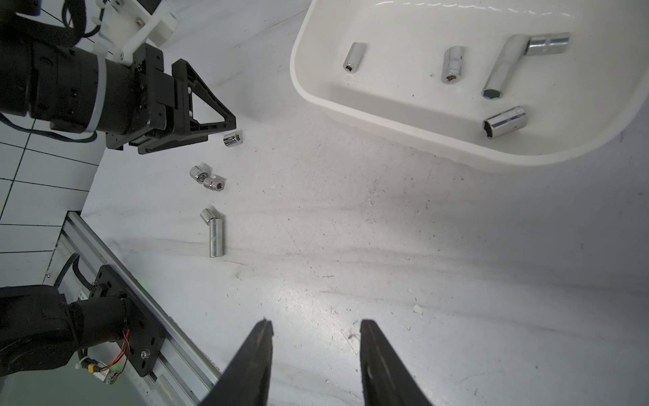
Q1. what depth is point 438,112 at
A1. 225 mm

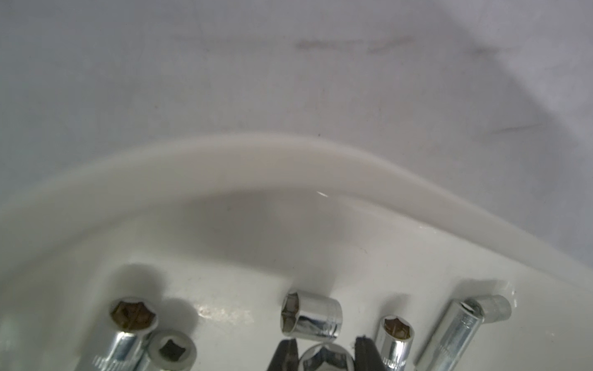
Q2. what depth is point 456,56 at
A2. 107 mm

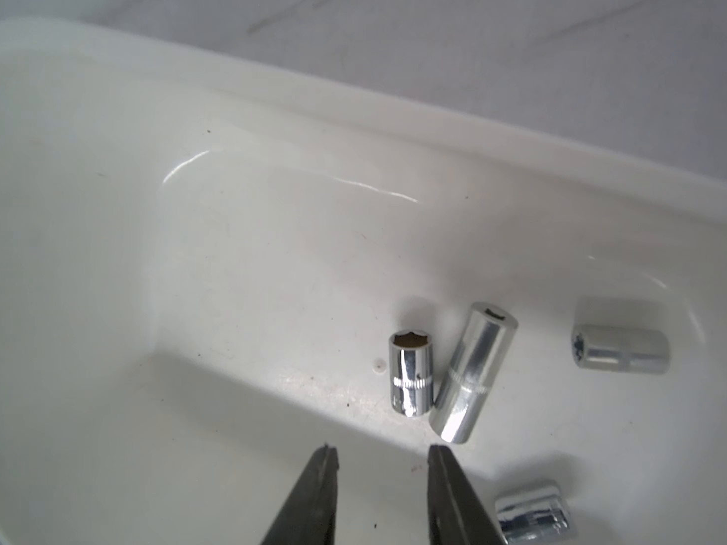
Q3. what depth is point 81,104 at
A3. 110 mm

